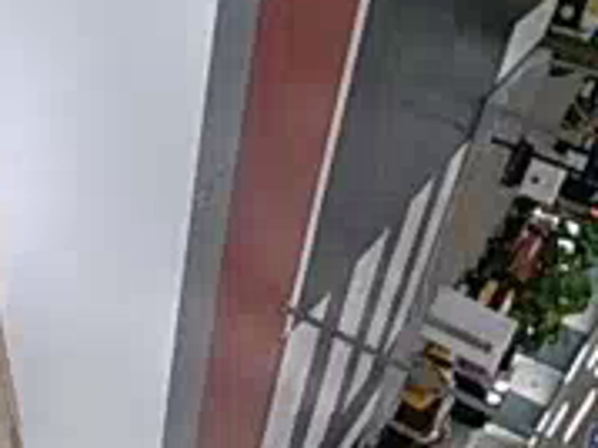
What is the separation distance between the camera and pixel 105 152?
0.441 m

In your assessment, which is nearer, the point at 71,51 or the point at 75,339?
the point at 71,51

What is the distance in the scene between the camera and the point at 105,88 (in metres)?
0.419

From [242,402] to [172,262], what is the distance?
10.971 feet

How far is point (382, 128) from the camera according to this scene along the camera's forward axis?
4067 millimetres

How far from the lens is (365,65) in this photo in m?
3.433

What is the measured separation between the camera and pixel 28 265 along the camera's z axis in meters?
0.416

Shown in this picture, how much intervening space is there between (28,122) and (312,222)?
329.2 cm

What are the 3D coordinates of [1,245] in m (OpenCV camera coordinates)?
(-0.164, 0.012, 0.389)

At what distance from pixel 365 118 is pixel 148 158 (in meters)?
3.333

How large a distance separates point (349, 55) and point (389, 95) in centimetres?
82.5

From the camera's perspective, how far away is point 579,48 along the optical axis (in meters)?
8.227

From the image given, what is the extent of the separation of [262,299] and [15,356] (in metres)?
3.021

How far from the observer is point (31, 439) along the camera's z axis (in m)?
0.490

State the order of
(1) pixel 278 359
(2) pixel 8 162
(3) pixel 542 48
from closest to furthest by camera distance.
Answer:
(2) pixel 8 162
(1) pixel 278 359
(3) pixel 542 48

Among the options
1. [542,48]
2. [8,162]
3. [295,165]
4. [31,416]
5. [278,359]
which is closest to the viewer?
[8,162]

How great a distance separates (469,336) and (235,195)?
5.533 meters

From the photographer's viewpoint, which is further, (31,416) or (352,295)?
(352,295)

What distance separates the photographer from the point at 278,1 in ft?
7.924

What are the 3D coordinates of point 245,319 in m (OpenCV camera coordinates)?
(-0.252, 0.444, 3.337)

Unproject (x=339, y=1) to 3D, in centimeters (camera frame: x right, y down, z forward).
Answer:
(14.7, -84.5, 284.2)

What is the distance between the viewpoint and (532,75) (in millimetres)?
7881

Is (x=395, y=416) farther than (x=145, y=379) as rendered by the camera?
Yes
